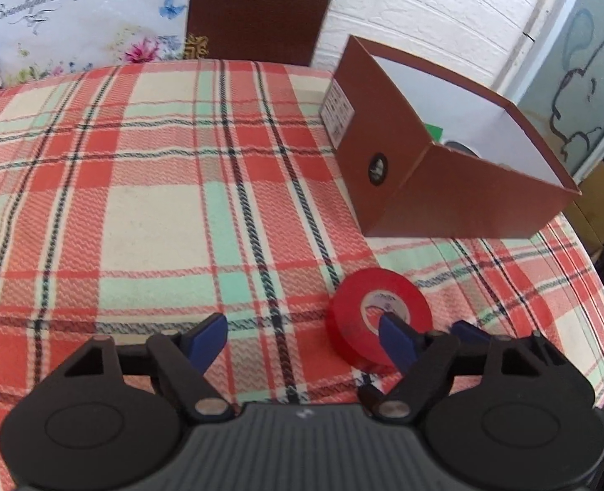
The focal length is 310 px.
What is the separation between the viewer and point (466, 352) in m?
0.08

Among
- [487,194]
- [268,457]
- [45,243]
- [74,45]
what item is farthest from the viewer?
[74,45]

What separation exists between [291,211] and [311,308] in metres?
0.08

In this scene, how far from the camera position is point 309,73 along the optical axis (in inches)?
16.01

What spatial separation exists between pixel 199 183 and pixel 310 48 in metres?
0.34

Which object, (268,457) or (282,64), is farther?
(282,64)

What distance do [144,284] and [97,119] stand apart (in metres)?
0.21

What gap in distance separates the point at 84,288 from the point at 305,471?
18.4 cm

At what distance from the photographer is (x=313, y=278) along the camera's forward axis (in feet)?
0.71

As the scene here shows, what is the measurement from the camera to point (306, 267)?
22.0 centimetres

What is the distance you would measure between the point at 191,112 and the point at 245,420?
0.31 m

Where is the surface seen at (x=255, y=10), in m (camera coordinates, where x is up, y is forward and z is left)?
(0.338, 0.349, 0.068)

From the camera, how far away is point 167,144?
25.6 cm

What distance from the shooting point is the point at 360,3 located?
0.39m

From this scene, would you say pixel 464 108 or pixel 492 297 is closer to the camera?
pixel 492 297

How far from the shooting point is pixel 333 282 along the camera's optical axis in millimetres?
218

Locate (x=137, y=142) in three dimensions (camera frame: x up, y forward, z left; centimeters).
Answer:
(9.7, 25.0, 15.4)

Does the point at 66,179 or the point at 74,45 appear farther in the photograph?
the point at 74,45

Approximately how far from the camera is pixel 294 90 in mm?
365

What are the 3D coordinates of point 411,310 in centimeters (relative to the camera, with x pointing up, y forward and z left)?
(-4.5, 20.5, -7.6)

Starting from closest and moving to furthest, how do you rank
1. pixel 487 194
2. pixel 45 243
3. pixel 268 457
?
pixel 268 457
pixel 45 243
pixel 487 194

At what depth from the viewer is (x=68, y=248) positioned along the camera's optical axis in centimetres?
17.3

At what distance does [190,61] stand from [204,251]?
1.052ft
